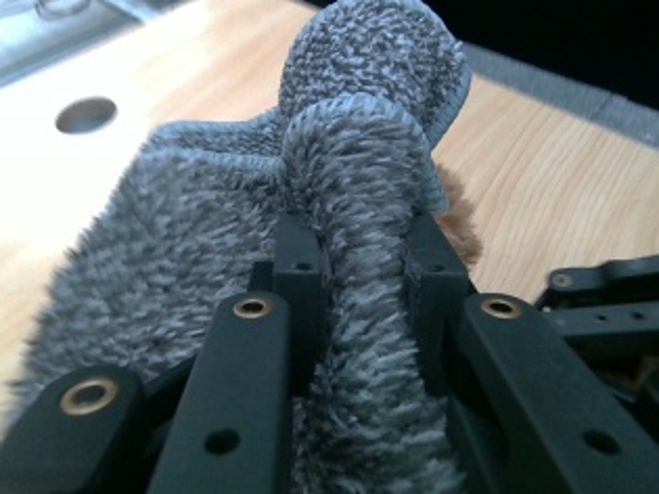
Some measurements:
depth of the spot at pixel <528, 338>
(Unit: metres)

Estimated at 0.070 m.

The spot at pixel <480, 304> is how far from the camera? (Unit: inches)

It's roughly 3.1 in from the lens.

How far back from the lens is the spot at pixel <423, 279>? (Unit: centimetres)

It's 8.3 cm away.

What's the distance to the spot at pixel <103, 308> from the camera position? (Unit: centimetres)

Somewhere near 10.7 cm.

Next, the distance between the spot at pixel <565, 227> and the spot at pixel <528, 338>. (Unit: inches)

They're about 10.2 in apart.

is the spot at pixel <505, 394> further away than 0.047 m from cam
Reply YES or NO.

YES

